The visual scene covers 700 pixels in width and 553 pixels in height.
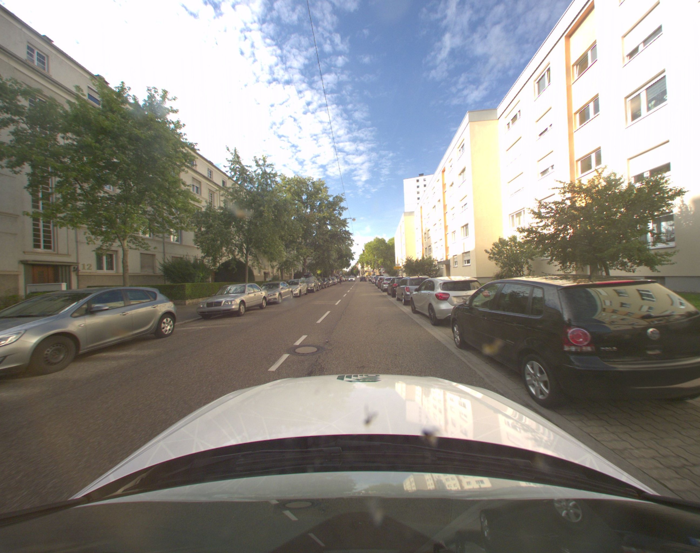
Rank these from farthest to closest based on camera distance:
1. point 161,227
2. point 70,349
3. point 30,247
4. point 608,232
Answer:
point 30,247 > point 161,227 > point 608,232 > point 70,349

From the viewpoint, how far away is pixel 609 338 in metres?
2.57

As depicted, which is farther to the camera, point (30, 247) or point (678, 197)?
point (30, 247)

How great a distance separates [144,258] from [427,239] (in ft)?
129

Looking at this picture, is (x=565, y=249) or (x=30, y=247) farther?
(x=30, y=247)

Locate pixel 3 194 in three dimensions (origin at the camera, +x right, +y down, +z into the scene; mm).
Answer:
(-18213, -4090, 13558)

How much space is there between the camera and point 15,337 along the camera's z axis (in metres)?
4.21

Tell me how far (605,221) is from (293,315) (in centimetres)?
1112

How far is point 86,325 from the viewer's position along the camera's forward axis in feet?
17.1

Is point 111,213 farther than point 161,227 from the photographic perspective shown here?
No

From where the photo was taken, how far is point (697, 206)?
937cm

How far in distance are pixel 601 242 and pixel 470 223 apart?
1633 centimetres

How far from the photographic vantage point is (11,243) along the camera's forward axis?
45.3ft

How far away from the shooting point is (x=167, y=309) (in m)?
7.45

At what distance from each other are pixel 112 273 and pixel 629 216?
94.8ft

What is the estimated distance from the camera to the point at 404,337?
21.0 ft

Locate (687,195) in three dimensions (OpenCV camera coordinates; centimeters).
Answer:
(1222, -287, 963)

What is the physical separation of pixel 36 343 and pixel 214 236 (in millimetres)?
18113

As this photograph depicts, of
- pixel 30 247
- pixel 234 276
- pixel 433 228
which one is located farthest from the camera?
pixel 433 228

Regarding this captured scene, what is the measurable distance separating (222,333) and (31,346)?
325 cm

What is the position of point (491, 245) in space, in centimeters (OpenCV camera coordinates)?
(1232, -262, 2363)

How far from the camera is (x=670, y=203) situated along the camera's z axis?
8.57m

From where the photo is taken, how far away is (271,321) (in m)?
8.82
